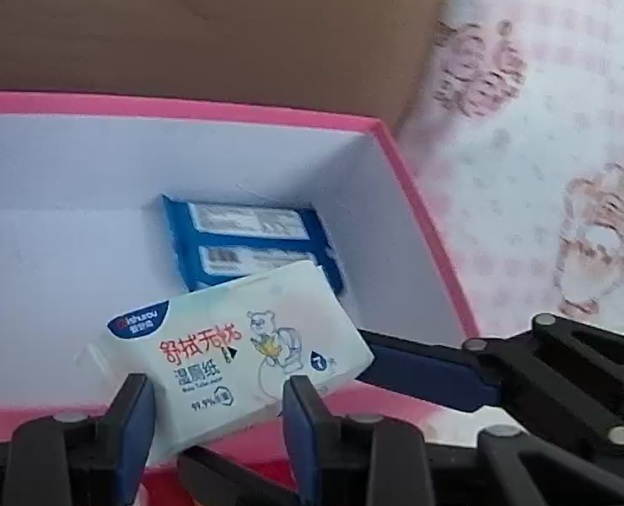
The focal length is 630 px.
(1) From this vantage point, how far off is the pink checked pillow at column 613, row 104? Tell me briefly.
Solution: 0.502 metres.
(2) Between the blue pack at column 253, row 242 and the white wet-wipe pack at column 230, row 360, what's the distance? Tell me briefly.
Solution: ~0.306 metres
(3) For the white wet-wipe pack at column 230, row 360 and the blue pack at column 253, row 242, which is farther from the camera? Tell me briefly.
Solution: Farther: the blue pack
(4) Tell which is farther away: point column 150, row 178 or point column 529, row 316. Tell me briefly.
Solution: Point column 529, row 316 is further away.
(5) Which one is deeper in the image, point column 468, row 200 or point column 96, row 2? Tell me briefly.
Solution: Point column 468, row 200 is the farther one.
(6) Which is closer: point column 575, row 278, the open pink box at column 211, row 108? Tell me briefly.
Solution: Going with the open pink box at column 211, row 108.
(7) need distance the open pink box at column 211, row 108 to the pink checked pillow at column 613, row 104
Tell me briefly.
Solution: Estimated: 0.352 metres.
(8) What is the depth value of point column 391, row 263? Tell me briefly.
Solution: It's 0.440 metres away.
